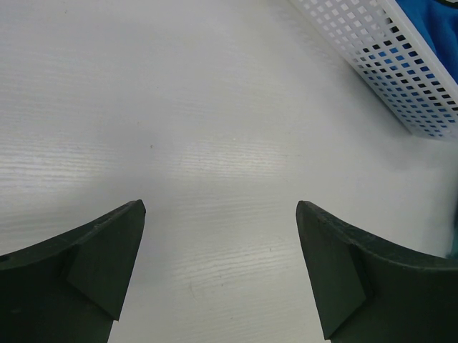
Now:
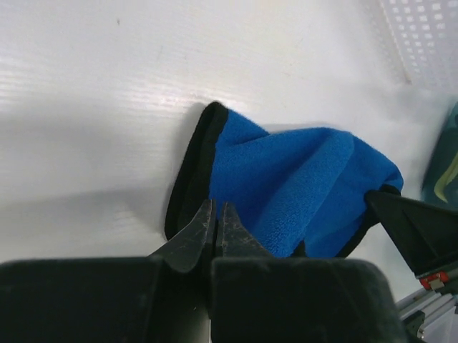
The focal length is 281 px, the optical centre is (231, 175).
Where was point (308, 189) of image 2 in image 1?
hidden
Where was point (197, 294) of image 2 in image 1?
on the gripper
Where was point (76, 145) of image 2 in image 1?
hidden
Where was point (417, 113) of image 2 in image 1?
[430, 160]
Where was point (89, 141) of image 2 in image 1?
hidden
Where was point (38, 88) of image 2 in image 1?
[103, 199]
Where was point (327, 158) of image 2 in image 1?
hidden
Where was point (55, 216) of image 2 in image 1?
hidden
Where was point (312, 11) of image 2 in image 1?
[299, 102]
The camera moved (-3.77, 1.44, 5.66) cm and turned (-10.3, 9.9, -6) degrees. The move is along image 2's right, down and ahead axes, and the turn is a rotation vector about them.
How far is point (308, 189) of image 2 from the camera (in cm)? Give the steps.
Match in image 1: hidden, so can't triangulate
Depth by eye ≈ 21.8 cm
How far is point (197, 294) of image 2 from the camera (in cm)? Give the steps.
Match in image 1: it moves with the camera, so can't triangulate
Depth by eye ≈ 5.6 cm
